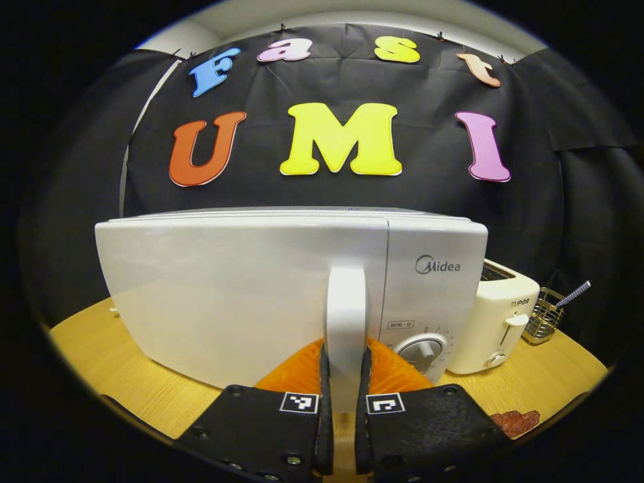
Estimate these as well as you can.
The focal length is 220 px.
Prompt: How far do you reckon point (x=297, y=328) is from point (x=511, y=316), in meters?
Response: My estimate is 0.220m.

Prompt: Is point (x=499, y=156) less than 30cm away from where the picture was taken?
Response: No.

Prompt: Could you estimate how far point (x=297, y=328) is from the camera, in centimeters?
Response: Its depth is about 13.2cm.

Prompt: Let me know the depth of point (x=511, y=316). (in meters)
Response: I'd say 0.149m.

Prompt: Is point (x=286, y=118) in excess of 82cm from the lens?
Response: No.

